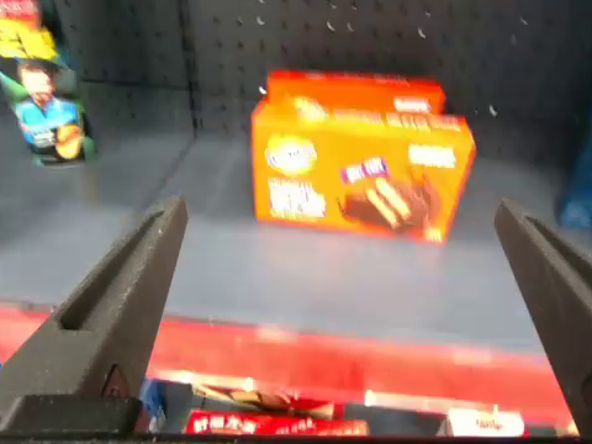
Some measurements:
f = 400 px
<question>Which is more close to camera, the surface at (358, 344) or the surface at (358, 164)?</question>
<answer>Looks like the surface at (358, 344).</answer>
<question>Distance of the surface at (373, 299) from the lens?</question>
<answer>About 0.321 m.</answer>
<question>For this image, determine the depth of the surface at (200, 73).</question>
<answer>The surface at (200, 73) sits about 0.492 m away.</answer>
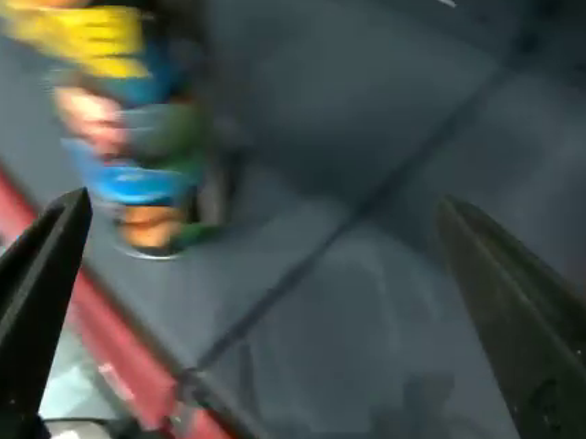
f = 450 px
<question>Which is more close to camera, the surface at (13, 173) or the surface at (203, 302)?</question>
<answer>Looks like the surface at (203, 302).</answer>
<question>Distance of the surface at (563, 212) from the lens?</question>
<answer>About 0.271 m.</answer>
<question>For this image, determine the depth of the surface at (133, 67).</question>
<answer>The surface at (133, 67) sits about 0.136 m away.</answer>
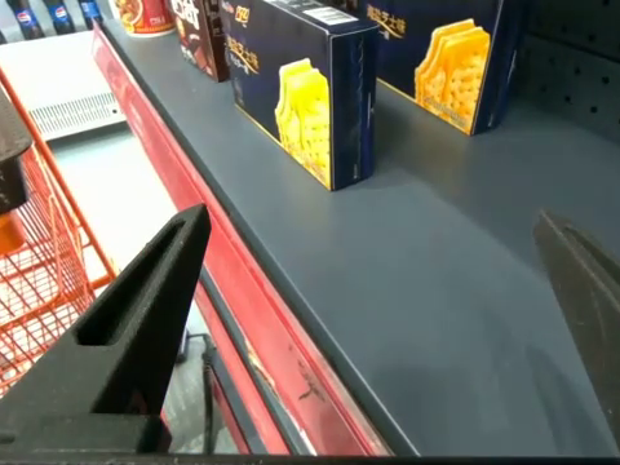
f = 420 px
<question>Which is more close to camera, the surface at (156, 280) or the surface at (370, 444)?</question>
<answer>Looks like the surface at (156, 280).</answer>
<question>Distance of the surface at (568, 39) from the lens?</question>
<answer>About 0.344 m.</answer>
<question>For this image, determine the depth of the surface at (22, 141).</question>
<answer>The surface at (22, 141) sits about 0.465 m away.</answer>
